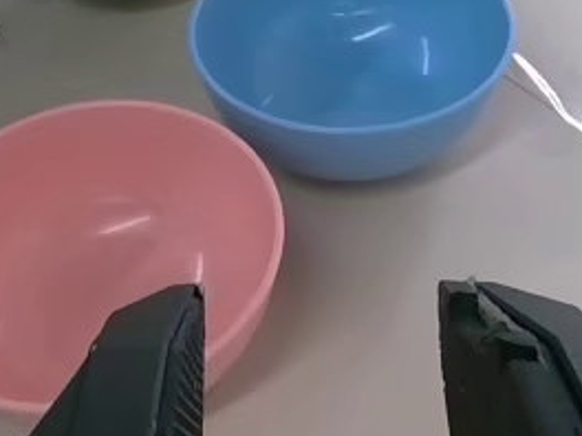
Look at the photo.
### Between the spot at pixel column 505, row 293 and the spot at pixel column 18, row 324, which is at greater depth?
The spot at pixel column 18, row 324 is further.

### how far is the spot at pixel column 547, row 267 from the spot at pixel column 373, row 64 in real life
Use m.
The distance is about 0.126 meters.

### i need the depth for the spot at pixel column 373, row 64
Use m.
Close to 0.405 meters.

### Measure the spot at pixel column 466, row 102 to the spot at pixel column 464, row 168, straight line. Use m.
About 0.065 meters, straight-line.

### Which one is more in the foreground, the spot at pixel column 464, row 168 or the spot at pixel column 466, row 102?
Should be the spot at pixel column 466, row 102.

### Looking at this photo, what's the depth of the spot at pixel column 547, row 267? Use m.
Around 0.340 meters.

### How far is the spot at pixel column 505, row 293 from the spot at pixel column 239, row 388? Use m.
0.234 meters or so.

